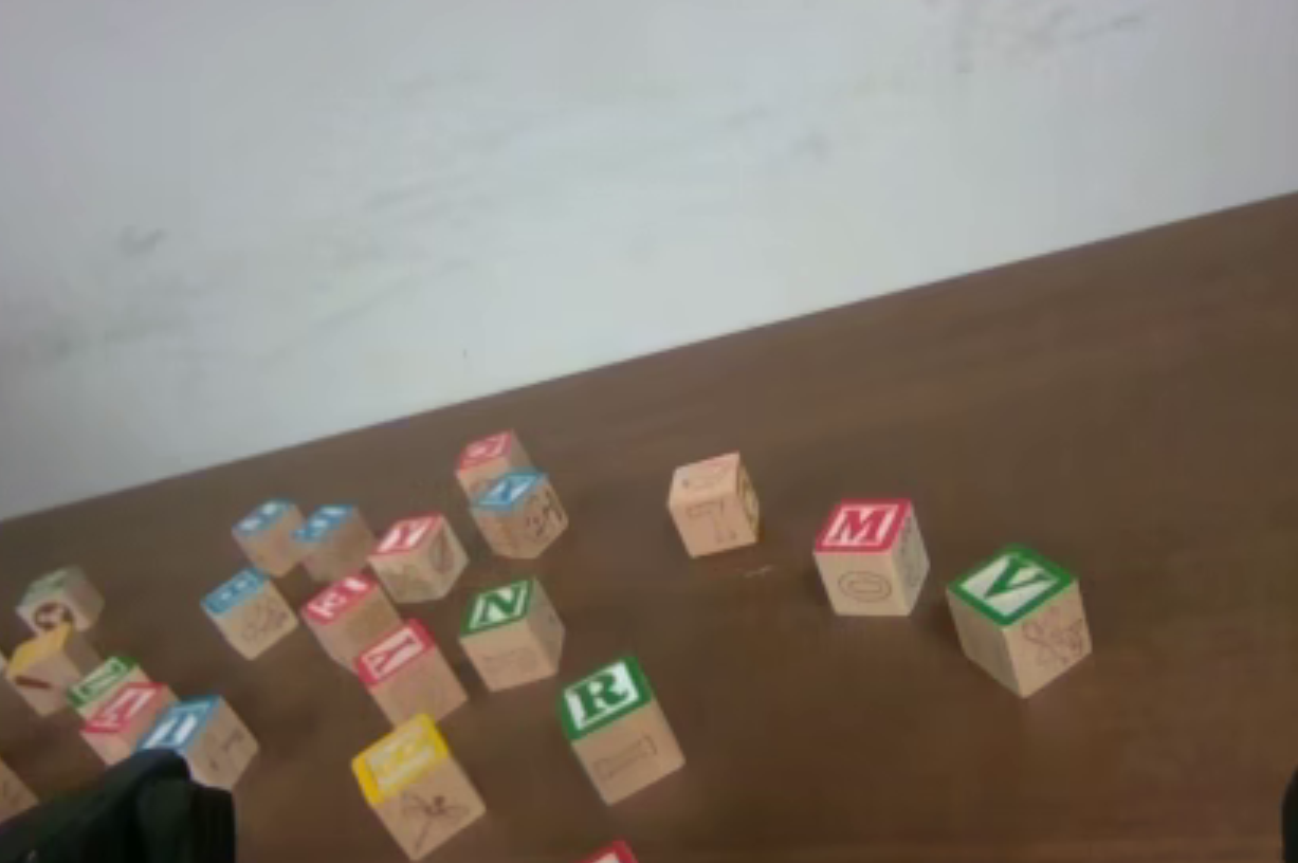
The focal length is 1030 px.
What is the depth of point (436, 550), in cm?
49.6
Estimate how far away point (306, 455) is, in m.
0.74
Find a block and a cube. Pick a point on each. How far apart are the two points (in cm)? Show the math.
Block: pixel (1020, 620), depth ≈ 30.8 cm
Cube: pixel (864, 550), depth ≈ 36.4 cm
Offset in the image plane ≈ 4.1 cm
Depth offset = 36.4 - 30.8 = 5.6 cm
Straight-line distance = √(offset in the image plane² + depth offset²) = √(4.1² + 5.6²) = 6.9 cm
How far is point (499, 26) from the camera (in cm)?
57.6
